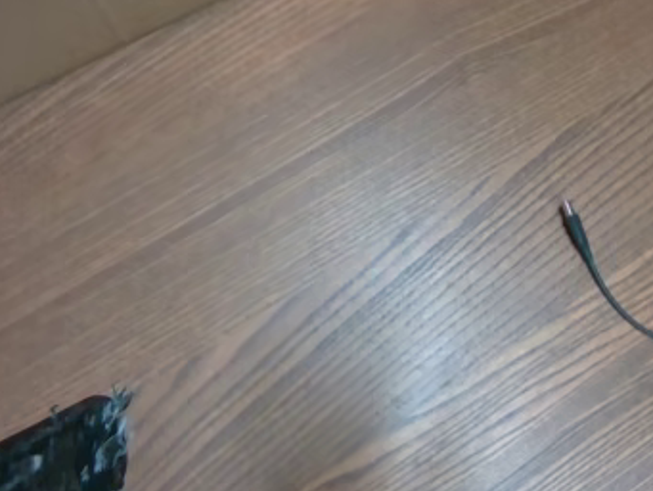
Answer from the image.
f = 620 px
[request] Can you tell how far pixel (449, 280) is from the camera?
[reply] 47 centimetres
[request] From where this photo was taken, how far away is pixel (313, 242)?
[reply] 49 centimetres
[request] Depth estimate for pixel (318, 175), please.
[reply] 50 centimetres
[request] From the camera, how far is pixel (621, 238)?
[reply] 47 centimetres
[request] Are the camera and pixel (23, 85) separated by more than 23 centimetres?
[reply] Yes
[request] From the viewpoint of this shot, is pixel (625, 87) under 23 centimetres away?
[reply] No
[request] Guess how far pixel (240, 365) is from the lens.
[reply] 47 centimetres
